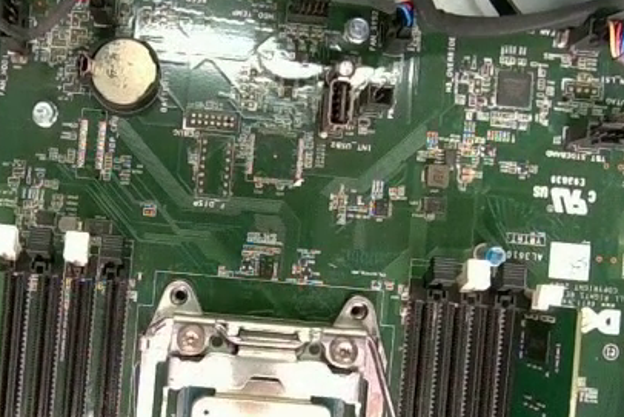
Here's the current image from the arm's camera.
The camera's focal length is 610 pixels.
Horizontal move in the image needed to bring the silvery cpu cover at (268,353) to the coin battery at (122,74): left.
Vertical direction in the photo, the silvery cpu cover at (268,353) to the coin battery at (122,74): up.
